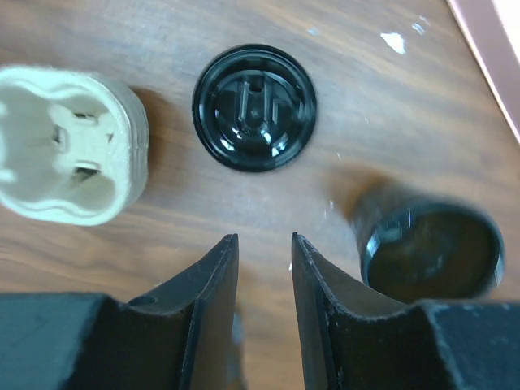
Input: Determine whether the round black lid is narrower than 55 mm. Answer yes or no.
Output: No.
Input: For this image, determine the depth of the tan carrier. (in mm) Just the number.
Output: 255
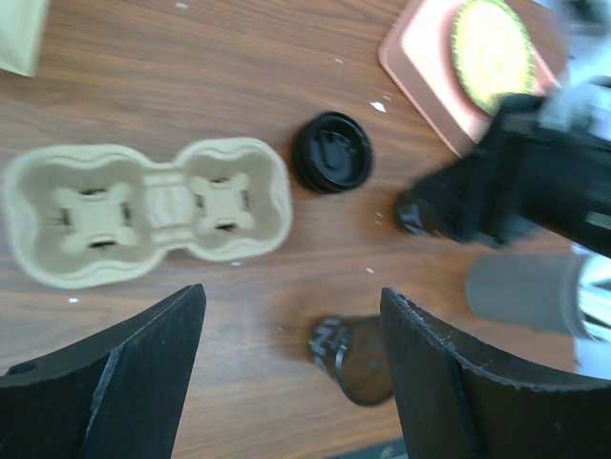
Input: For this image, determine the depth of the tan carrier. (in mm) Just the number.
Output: 300
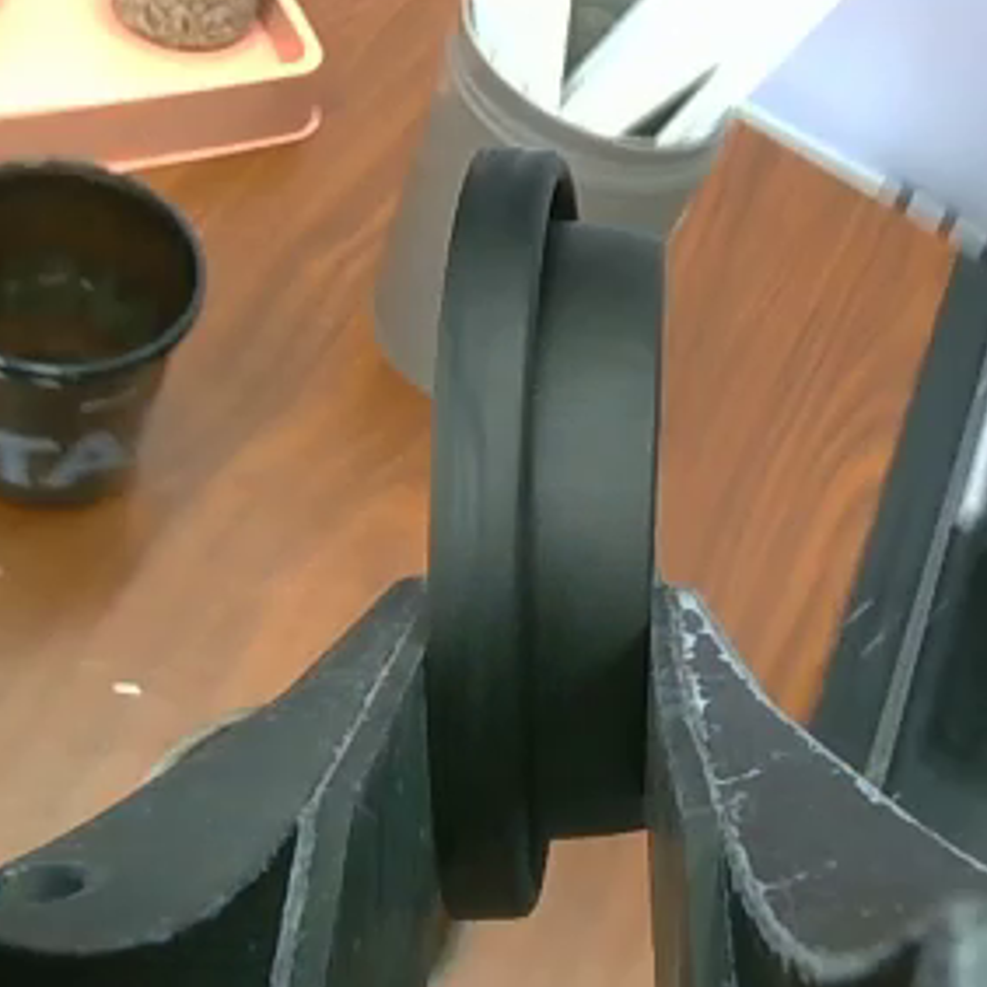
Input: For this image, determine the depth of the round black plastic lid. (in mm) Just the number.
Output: 130
